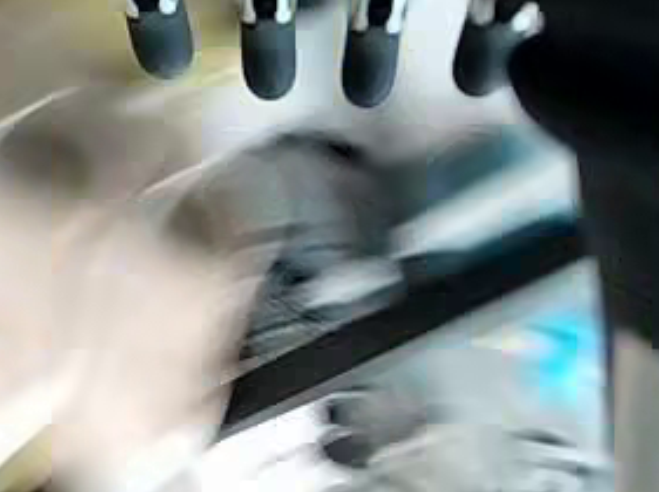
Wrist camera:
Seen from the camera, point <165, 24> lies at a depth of 16 centimetres.
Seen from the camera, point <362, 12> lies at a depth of 15 centimetres.
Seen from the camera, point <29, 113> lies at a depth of 35 centimetres.
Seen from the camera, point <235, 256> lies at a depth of 41 centimetres.
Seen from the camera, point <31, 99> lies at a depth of 35 centimetres.
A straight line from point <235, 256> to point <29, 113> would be 13 centimetres long.
